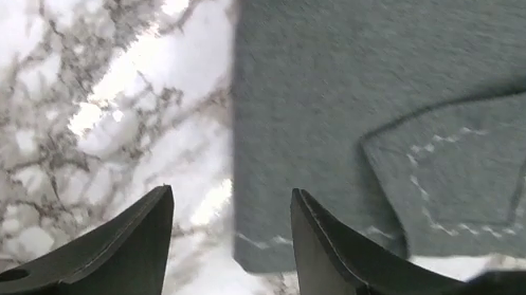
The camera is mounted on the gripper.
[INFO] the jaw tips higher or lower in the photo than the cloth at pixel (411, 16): Lower.
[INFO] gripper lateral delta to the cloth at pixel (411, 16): Right by 10 cm.
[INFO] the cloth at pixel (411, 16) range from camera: 23 cm.
